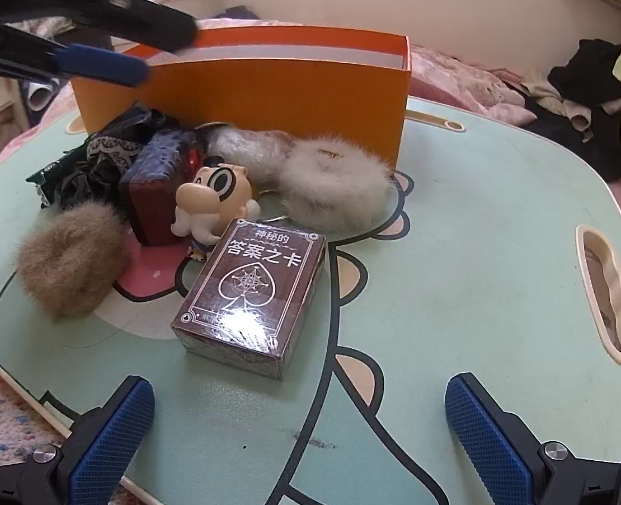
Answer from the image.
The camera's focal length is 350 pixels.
Question: What's the depth of the bench at <496, 262> in this frame? Roughly is fine.
Answer: Roughly 16 cm from the viewpoint.

Question: What's the depth of point <173, 391> in this frame? Roughly is fine.
Answer: Roughly 12 cm from the viewpoint.

Question: What's the depth of point <491, 382> in this frame? Roughly is fine.
Answer: Roughly 12 cm from the viewpoint.

Question: What's the depth of point <80, 375> in this frame? Roughly is fine.
Answer: Roughly 12 cm from the viewpoint.

Question: What's the depth of point <338, 92> in this frame? Roughly is fine.
Answer: Roughly 18 cm from the viewpoint.

Question: What's the depth of point <452, 418> in this frame? Roughly is fine.
Answer: Roughly 10 cm from the viewpoint.

Question: please estimate depth for point <187, 439>
Roughly is fine.
Answer: 11 cm.

Question: Find the depth of point <509, 421>. Roughly is fine.
Answer: Roughly 8 cm from the viewpoint.

